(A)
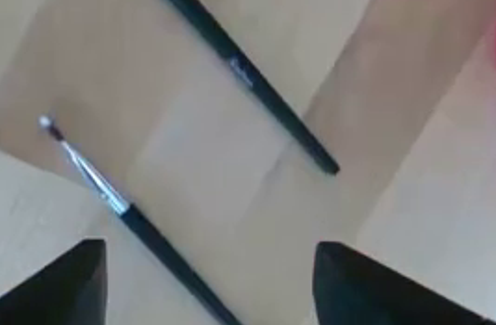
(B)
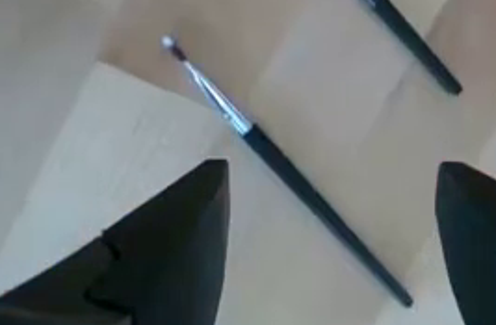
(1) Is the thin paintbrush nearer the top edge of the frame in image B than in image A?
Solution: yes
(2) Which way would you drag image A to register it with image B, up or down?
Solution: up
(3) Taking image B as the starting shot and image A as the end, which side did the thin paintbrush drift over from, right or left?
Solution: right
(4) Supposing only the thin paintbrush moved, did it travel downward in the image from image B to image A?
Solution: yes
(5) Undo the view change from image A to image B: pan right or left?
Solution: right
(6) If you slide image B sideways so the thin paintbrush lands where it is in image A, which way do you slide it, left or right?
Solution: left
